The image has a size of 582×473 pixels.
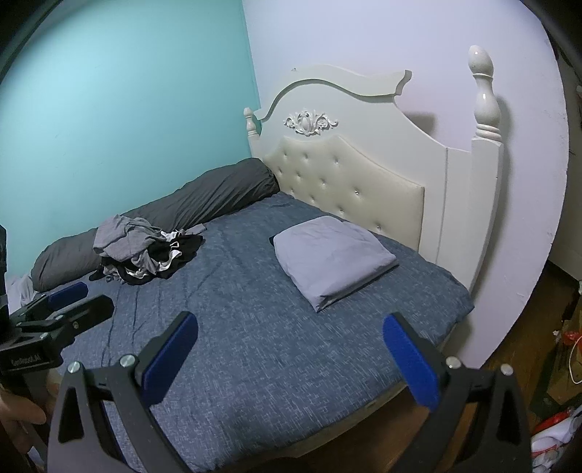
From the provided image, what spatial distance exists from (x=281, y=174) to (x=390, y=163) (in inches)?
25.68

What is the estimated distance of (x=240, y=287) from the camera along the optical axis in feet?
2.00

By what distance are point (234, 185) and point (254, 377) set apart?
92.8cm

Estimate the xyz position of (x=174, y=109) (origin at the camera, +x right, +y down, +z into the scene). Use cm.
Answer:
(-69.2, -81.0, 98.4)

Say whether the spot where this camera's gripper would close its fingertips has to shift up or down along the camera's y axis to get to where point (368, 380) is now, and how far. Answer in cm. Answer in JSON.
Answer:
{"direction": "down", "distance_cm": 18.5}

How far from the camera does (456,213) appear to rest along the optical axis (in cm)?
40.7

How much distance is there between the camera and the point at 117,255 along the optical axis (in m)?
0.63

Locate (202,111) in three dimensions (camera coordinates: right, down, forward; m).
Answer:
(-0.529, -0.804, 1.061)

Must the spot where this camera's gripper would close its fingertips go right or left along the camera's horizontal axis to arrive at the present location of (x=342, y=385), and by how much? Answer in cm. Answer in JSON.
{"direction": "right", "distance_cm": 8.2}

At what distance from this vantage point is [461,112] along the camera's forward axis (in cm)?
34.0

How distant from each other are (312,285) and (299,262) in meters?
0.10

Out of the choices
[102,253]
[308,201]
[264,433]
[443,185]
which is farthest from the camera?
[308,201]

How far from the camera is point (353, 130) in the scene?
58.2 cm

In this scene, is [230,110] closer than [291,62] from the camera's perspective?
No

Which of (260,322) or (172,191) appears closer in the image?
(260,322)

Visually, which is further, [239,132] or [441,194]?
[239,132]

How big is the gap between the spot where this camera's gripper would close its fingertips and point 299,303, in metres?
0.39

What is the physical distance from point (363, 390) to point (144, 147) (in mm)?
1467

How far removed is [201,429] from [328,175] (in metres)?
0.82

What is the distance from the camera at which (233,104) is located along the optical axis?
1.11 metres

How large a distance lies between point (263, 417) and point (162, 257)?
68.0 cm

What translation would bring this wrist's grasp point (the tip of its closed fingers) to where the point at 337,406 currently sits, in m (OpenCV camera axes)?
(0.071, 0.216, 0.157)

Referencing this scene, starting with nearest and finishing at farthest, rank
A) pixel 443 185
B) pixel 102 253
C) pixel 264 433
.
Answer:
1. pixel 264 433
2. pixel 443 185
3. pixel 102 253

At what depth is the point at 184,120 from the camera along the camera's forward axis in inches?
40.98

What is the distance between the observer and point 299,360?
378 millimetres

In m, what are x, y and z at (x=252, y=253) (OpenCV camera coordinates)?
(-0.134, 0.018, 0.754)

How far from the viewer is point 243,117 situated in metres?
1.17
